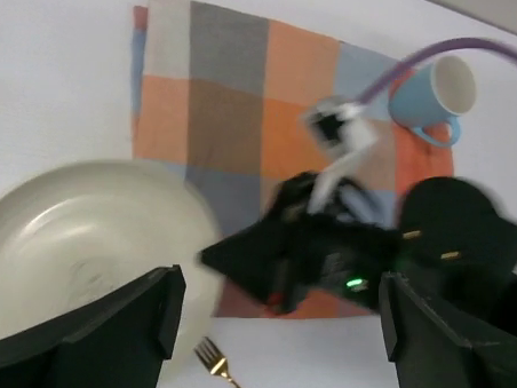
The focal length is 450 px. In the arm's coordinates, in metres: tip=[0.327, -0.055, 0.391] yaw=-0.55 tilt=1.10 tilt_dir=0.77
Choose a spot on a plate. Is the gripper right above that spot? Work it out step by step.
Plate: at (81, 229)
Spot straight below the gripper: (135, 294)
Error right in the image ~ -0.059 m
Error up in the image ~ 0.043 m
Image right, in the arm's axes = (cos(yaw), sin(yaw)) = (cos(-0.55), sin(-0.55)) = (0.853, -0.523)
Image up, in the arm's axes = (-sin(yaw), cos(yaw)) = (0.523, 0.853)
Move = error right * image right + error up * image up = -0.059 * (0.853, -0.523) + 0.043 * (0.523, 0.853) = (-0.028, 0.068) m
Target = tip + move = (0.327, -0.055) + (-0.028, 0.068) = (0.299, 0.013) m
Length of the move = sqrt((-0.028)**2 + 0.068**2) = 0.074 m
Lined up (within 0.02 m)? 0.074 >= 0.02, so no
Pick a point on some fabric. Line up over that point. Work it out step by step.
Fabric: at (225, 80)
Spot straight below the gripper: (135, 294)
Error right in the image ~ 0.085 m
Error up in the image ~ 0.256 m
Image right, in the arm's axes = (cos(yaw), sin(yaw)) = (cos(-0.55), sin(-0.55)) = (0.853, -0.523)
Image up, in the arm's axes = (-sin(yaw), cos(yaw)) = (0.523, 0.853)
Move = error right * image right + error up * image up = 0.085 * (0.853, -0.523) + 0.256 * (0.523, 0.853) = (0.206, 0.174) m
Target = tip + move = (0.327, -0.055) + (0.206, 0.174) = (0.533, 0.119) m
Length of the move = sqrt(0.206**2 + 0.174**2) = 0.270 m
Already lined up (within 0.02 m)? 0.270 >= 0.02, so no
